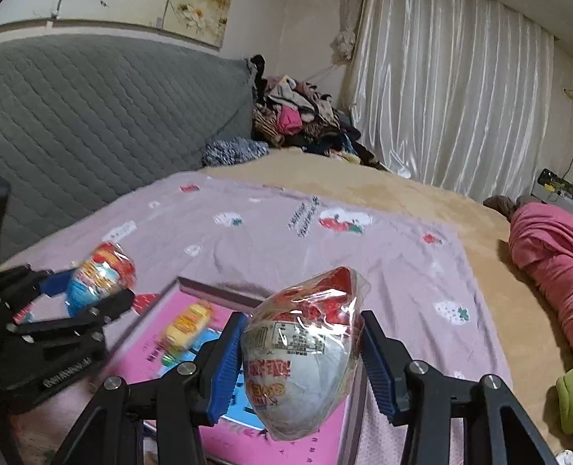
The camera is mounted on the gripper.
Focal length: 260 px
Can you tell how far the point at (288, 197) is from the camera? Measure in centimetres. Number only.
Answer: 79.5
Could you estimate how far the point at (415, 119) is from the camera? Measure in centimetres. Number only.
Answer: 201.5
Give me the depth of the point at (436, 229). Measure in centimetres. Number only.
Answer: 71.5
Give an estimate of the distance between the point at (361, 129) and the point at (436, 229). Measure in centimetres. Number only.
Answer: 176.3
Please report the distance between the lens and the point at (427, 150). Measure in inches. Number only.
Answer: 82.8
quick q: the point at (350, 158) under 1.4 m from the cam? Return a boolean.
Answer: false
